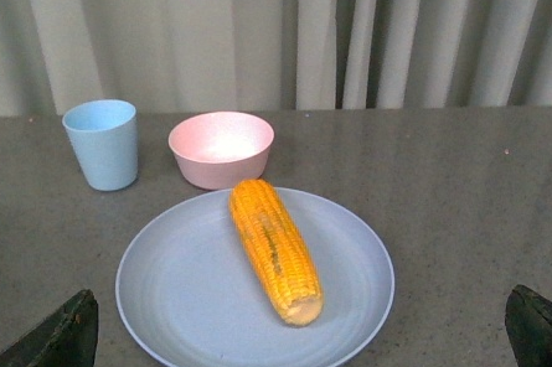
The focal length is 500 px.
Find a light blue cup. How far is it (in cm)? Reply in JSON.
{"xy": [94, 138], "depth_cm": 49.7}
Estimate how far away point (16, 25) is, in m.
0.675
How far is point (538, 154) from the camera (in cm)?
60.2
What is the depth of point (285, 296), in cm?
35.6
